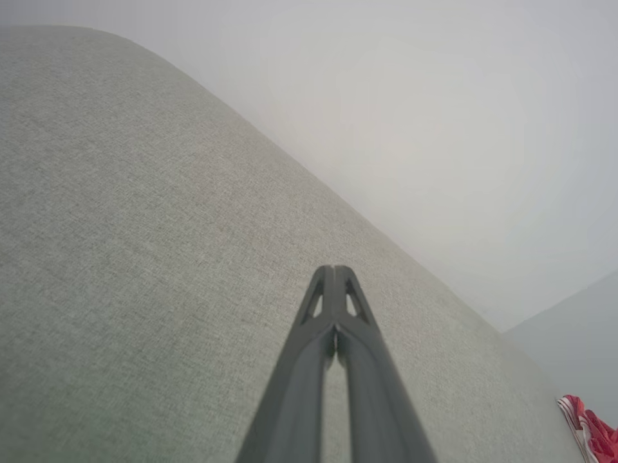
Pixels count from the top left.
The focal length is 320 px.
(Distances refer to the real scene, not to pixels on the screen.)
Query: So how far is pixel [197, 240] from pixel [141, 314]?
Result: 6.1 centimetres
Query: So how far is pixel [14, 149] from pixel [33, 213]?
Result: 5.0 centimetres
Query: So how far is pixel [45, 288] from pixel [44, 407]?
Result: 5.3 centimetres
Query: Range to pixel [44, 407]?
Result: 13.5 centimetres
